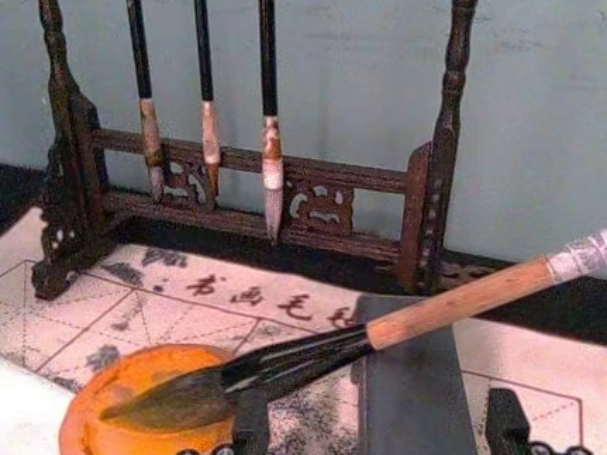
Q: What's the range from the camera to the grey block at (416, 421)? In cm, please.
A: The depth is 21.0 centimeters.
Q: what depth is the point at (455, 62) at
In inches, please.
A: It's about 10.9 inches away.
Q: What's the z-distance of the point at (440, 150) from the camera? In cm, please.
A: That's 29.7 centimeters.
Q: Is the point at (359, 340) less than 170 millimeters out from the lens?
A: no
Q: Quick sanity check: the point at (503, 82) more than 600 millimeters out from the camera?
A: no
